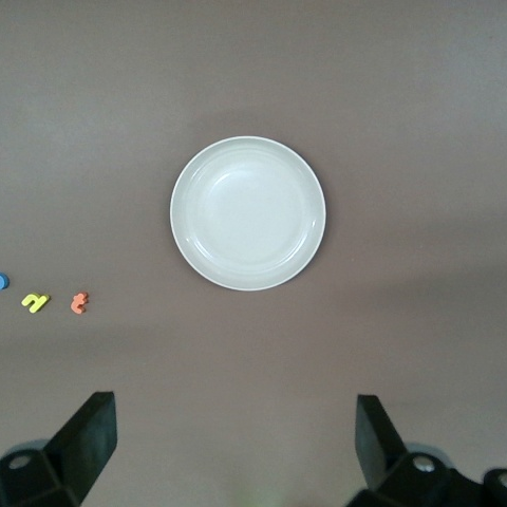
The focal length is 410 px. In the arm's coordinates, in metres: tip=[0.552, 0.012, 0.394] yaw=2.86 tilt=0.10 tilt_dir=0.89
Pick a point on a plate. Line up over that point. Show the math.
Plate: pixel (248, 201)
Going straight down, the gripper lands at: (266, 239)
Offset right in the picture ≈ -0.023 m
Offset up in the picture ≈ 0.052 m
Picture right, in the arm's axes = (cos(yaw), sin(yaw)) = (cos(2.86), sin(2.86)) = (-0.961, 0.278)
Picture up, in the arm's axes = (-sin(yaw), cos(yaw)) = (-0.278, -0.961)
Move = offset right × picture right + offset up × picture up = -0.023 × (-0.961, 0.278) + 0.052 × (-0.278, -0.961) = (0.008, -0.056) m
New position = tip + move = (0.552, 0.012) + (0.008, -0.056) = (0.560, -0.044) m
Distance to move = √(0.008² + (-0.056)²) = 0.057 m
Lined up already (within 0.02 m)? 0.057 ≥ 0.02, so no
